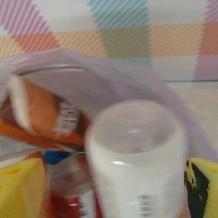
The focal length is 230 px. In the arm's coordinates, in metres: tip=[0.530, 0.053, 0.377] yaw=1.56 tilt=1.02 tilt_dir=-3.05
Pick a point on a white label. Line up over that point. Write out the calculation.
White label: at (136, 164)
Going straight down, the gripper lands at: (127, 187)
Gap right in the image ≈ 0.006 m
Gap up in the image ≈ 0.011 m
Image right, in the arm's axes = (cos(yaw), sin(yaw)) = (cos(1.56), sin(1.56)) = (0.011, 1.000)
Image up, in the arm's axes = (-sin(yaw), cos(yaw)) = (-1.000, 0.011)
Move = gap right × image right + gap up × image up = 0.006 × (0.011, 1.000) + 0.011 × (-1.000, 0.011) = (-0.011, 0.006) m
New position = tip + move = (0.530, 0.053) + (-0.011, 0.006) = (0.519, 0.059) m
Distance to move = √((-0.011)² + 0.006²) = 0.013 m
Already lined up (within 0.02 m)? 0.013 < 0.02, so yes
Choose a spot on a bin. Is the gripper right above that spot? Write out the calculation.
Bin: at (119, 68)
Going straight down, the gripper lands at: (127, 187)
Gap right in the image ≈ -0.006 m
Gap up in the image ≈ 0.100 m
Image right, in the arm's axes = (cos(yaw), sin(yaw)) = (cos(1.56), sin(1.56)) = (0.011, 1.000)
Image up, in the arm's axes = (-sin(yaw), cos(yaw)) = (-1.000, 0.011)
Move = gap right × image right + gap up × image up = -0.006 × (0.011, 1.000) + 0.100 × (-1.000, 0.011) = (-0.100, -0.005) m
New position = tip + move = (0.530, 0.053) + (-0.100, -0.005) = (0.430, 0.048) m
Distance to move = √((-0.100)² + (-0.005)²) = 0.100 m
Lined up (within 0.02 m)? 0.100 ≥ 0.02, so no
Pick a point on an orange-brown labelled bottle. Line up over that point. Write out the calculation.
Orange-brown labelled bottle: at (38, 114)
Going straight down, the gripper lands at: (127, 187)
Gap right in the image ≈ -0.083 m
Gap up in the image ≈ 0.067 m
Image right, in the arm's axes = (cos(yaw), sin(yaw)) = (cos(1.56), sin(1.56)) = (0.011, 1.000)
Image up, in the arm's axes = (-sin(yaw), cos(yaw)) = (-1.000, 0.011)
Move = gap right × image right + gap up × image up = -0.083 × (0.011, 1.000) + 0.067 × (-1.000, 0.011) = (-0.068, -0.082) m
New position = tip + move = (0.530, 0.053) + (-0.068, -0.082) = (0.462, -0.029) m
Distance to move = √((-0.068)² + (-0.082)²) = 0.107 m
Already lined up (within 0.02 m)? 0.107 ≥ 0.02, so no
